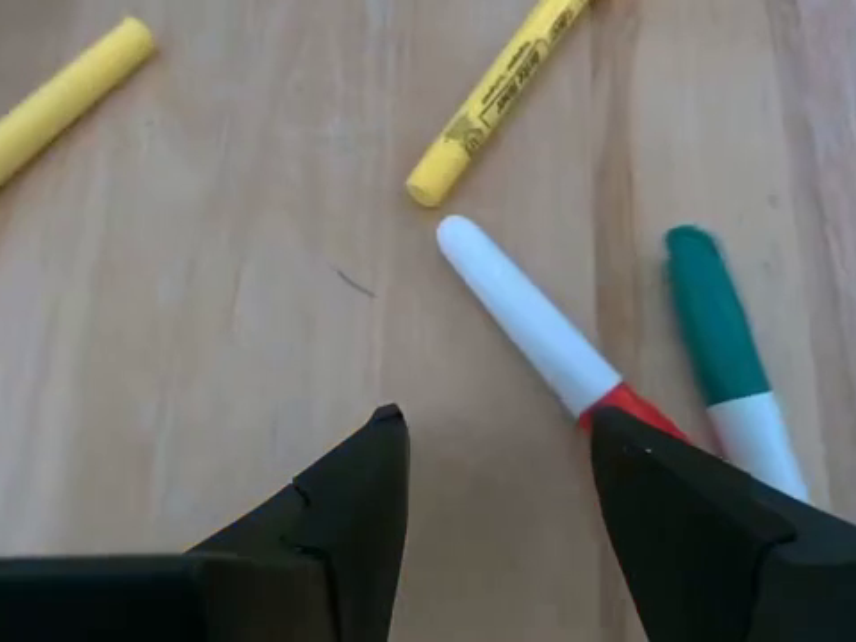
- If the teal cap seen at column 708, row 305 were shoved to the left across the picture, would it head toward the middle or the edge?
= the middle
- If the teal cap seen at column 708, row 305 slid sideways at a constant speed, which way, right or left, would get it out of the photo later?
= left
